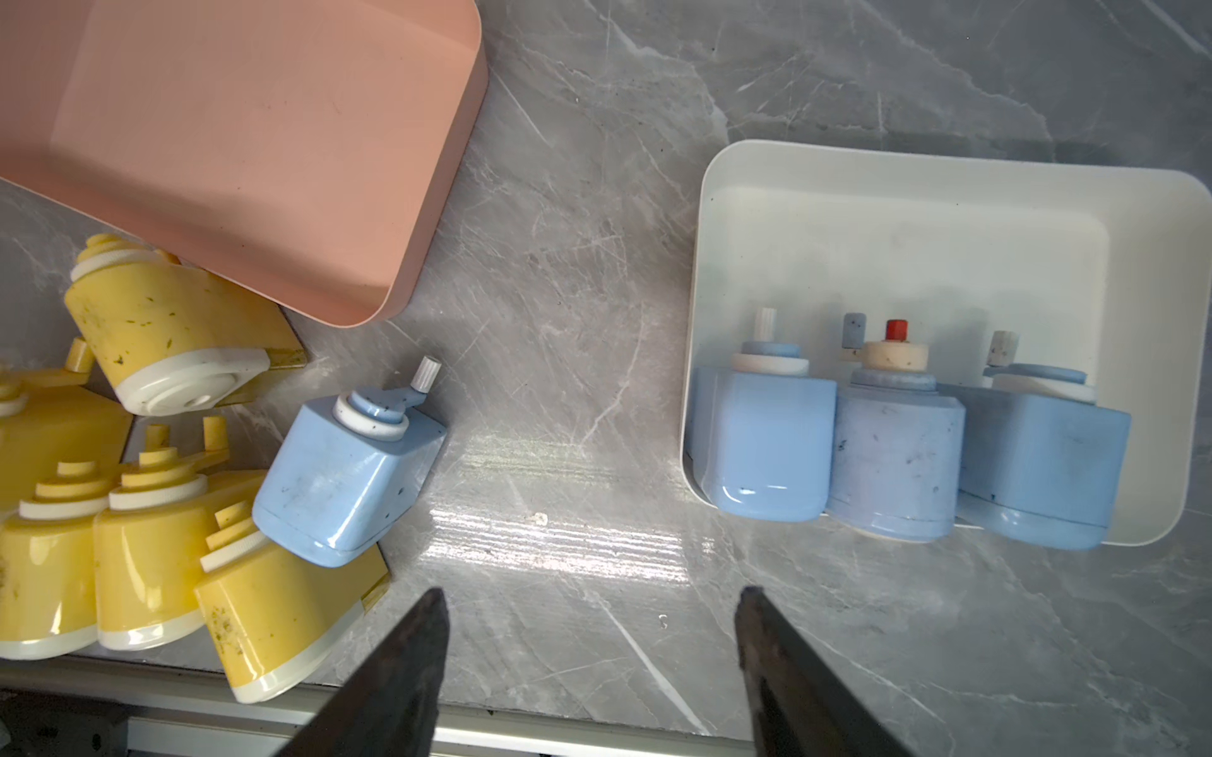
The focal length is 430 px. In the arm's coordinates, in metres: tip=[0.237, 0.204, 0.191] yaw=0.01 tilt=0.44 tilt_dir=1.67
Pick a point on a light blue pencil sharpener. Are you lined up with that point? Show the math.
Light blue pencil sharpener: pixel (1045, 445)
Spot straight below the gripper: (607, 448)
Offset right in the picture ≈ 0.194 m
Offset up in the picture ≈ 0.020 m
Picture right, in the arm's axes = (cos(yaw), sin(yaw)) = (cos(0.01), sin(0.01)) = (1.000, 0.010)
Picture up, in the arm's axes = (-sin(yaw), cos(yaw)) = (-0.010, 1.000)
Move = offset right * picture right + offset up * picture up = 0.194 * (1.000, 0.010) + 0.020 * (-0.010, 1.000) = (0.194, 0.022) m
New position = tip + move = (0.237, 0.204) + (0.194, 0.022) = (0.431, 0.226) m
Distance to move = sqrt(0.194^2 + 0.022^2) = 0.195 m
Lined up (within 0.02 m)? 0.195 >= 0.02, so no
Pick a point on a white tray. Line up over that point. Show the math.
White tray: pixel (1067, 256)
Spot straight below the gripper: (607, 448)
Offset right in the picture ≈ 0.284 m
Offset up in the picture ≈ 0.116 m
Picture right, in the arm's axes = (cos(yaw), sin(yaw)) = (cos(0.01), sin(0.01)) = (1.000, 0.010)
Picture up, in the arm's axes = (-sin(yaw), cos(yaw)) = (-0.010, 1.000)
Move = offset right * picture right + offset up * picture up = 0.284 * (1.000, 0.010) + 0.116 * (-0.010, 1.000) = (0.283, 0.119) m
New position = tip + move = (0.237, 0.204) + (0.283, 0.119) = (0.520, 0.323) m
Distance to move = sqrt(0.283^2 + 0.119^2) = 0.307 m
Already lined up (within 0.02 m)? 0.307 >= 0.02, so no
